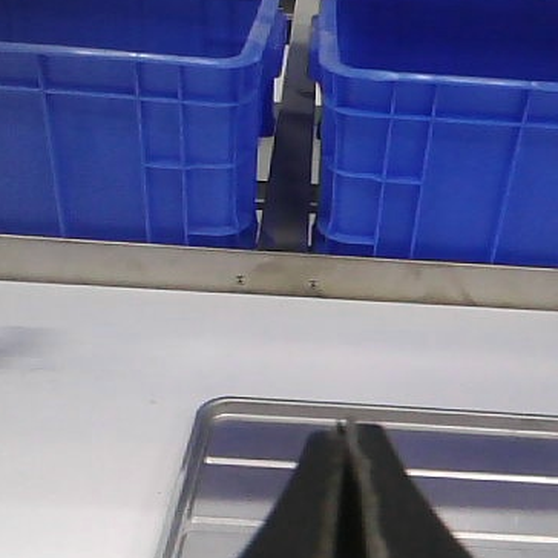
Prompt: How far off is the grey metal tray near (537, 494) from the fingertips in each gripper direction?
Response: right: 10.3 cm, down: 17.5 cm, forward: 23.7 cm

